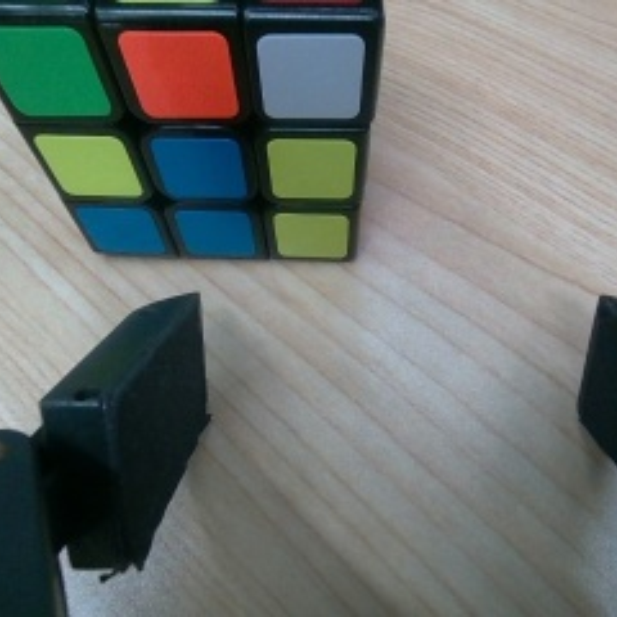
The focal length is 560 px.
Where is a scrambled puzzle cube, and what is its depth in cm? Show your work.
Location: (188, 106)
Endpoints: (21, 129), (368, 129)
Size in pixels = 368 - 21 = 347 px
Actual size: about 5.1 cm
Depth = focal length * actual size / size in pixels = 560 * 5.1 / 347 = 8.2 cm
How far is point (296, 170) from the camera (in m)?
0.095
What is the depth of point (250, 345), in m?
0.110
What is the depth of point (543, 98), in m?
0.143
